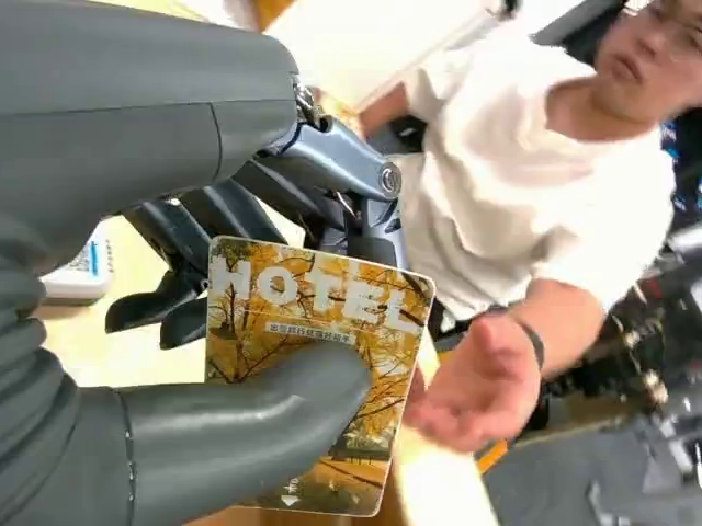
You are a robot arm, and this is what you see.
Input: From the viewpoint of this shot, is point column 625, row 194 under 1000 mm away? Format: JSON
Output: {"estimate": true}
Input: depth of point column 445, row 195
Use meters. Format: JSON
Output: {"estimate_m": 0.889}
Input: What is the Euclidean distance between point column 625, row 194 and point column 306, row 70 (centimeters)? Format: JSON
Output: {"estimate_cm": 50.2}
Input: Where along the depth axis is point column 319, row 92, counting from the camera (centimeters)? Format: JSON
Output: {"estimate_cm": 63.4}
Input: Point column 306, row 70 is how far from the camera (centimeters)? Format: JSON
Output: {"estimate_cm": 60.5}
